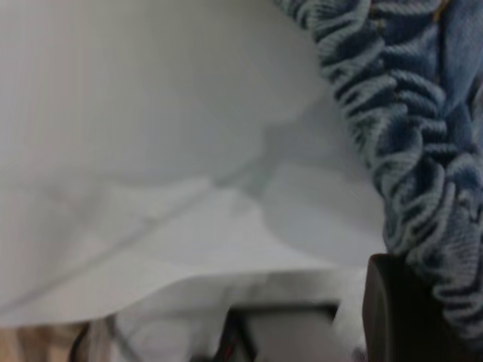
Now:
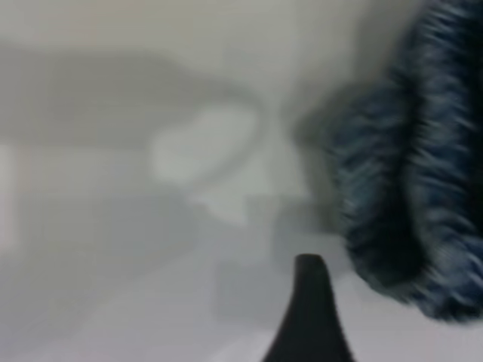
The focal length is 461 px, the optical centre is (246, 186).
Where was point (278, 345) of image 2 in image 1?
on the gripper
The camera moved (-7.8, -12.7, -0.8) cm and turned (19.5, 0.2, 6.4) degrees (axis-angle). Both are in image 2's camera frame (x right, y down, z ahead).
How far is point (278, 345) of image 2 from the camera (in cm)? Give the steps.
Same point in image 1: it moves with the camera, so can't triangulate
Estimated depth: about 8.4 cm
